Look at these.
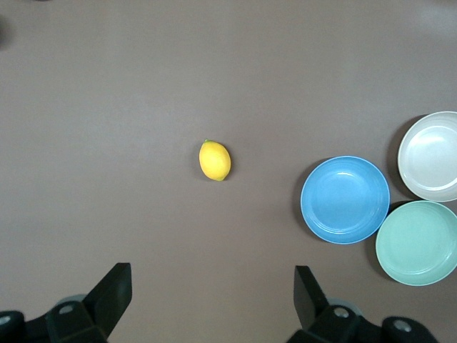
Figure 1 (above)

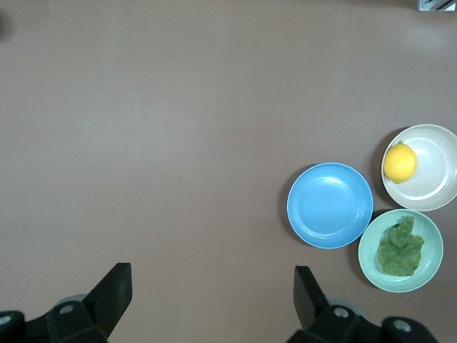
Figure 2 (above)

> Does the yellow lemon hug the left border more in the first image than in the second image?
Yes.
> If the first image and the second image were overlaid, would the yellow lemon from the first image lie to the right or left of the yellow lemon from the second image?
Left.
